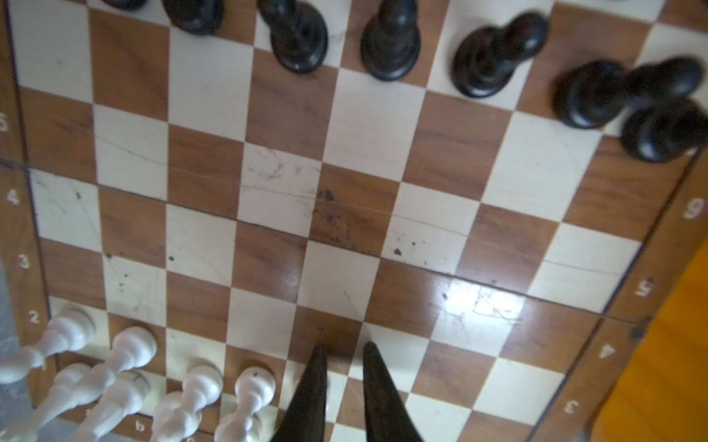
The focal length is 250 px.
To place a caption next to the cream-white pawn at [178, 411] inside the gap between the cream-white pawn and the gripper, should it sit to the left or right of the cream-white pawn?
Right
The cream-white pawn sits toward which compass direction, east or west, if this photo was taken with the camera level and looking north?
West
